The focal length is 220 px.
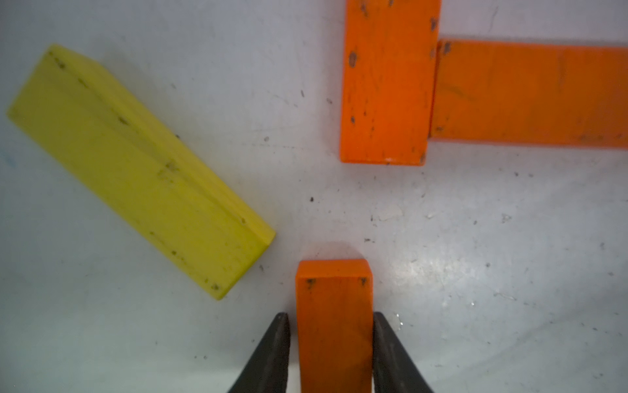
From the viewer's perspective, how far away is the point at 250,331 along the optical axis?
3.77 inches

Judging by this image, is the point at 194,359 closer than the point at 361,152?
No

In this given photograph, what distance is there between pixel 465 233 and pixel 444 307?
0.102 ft

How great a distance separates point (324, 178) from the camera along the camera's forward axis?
0.09 m

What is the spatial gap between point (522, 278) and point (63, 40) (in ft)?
0.63

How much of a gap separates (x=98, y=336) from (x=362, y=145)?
13.3 centimetres

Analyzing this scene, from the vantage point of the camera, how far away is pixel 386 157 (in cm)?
7.1

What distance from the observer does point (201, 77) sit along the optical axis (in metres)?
0.08

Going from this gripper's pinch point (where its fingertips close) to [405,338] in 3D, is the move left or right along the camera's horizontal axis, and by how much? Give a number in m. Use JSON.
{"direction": "right", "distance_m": 0.035}

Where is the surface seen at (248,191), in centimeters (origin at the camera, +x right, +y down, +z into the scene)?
(-2.9, -0.2, 8.5)

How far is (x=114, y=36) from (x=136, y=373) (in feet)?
0.42

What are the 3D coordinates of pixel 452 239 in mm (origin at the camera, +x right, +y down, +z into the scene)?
(51, 16, 89)

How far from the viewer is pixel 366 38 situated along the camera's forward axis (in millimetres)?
66

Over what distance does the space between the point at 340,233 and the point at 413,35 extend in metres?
0.07

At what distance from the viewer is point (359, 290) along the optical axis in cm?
7.9

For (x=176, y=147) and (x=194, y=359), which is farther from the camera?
(x=194, y=359)

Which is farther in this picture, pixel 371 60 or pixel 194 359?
pixel 194 359

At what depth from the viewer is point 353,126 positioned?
0.228ft

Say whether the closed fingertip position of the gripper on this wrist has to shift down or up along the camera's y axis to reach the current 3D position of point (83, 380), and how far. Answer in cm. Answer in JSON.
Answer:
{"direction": "down", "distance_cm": 2.6}

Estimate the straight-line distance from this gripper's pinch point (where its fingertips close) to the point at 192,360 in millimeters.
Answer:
61

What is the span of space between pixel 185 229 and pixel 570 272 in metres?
0.15

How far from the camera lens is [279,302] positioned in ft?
0.31

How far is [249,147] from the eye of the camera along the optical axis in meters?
0.08

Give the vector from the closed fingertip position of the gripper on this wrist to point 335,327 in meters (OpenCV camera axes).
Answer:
(0.004, -0.006, -0.015)

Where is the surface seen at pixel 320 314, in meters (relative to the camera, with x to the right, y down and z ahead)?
(-0.002, 0.040, 0.080)
